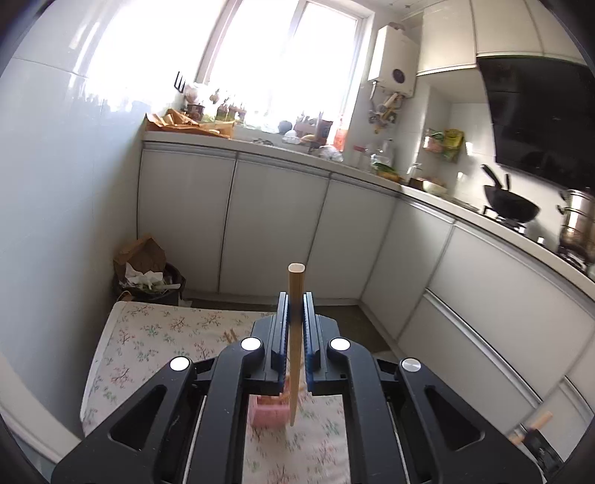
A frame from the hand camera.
the spot at pixel (142, 155) depth:
69.9 centimetres.
closer: the spot at pixel (429, 323) or the spot at pixel (267, 108):
The spot at pixel (429, 323).
less depth (the spot at pixel (140, 315) vs the spot at pixel (372, 246)):
The spot at pixel (140, 315).
Euclidean distance the spot at pixel (142, 155) to the spot at pixel (318, 192):
75.7 centimetres.
measured depth of the spot at pixel (341, 243):
111.0 centimetres.
